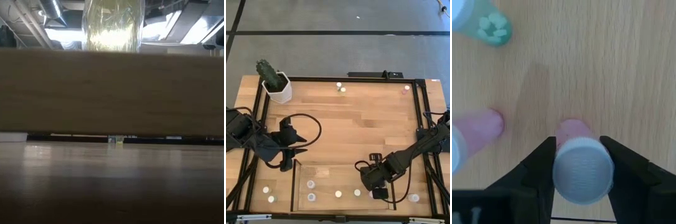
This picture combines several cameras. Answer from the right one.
Estimate how far the pink bottle at (578,163) lies from the surface at (546,118) in the physical scene. Report lengths in cm.

7.1

Work out which of the surface at (588,77) and the green bottle at (465,15) is closer to the camera.

green bottle at (465,15)

Quick check: how far is the surface at (477,172) from the green bottle at (465,15)? Report lengths in cm.

11.8

Estimate depth: the surface at (493,132). Report lengths in cm.

13.4

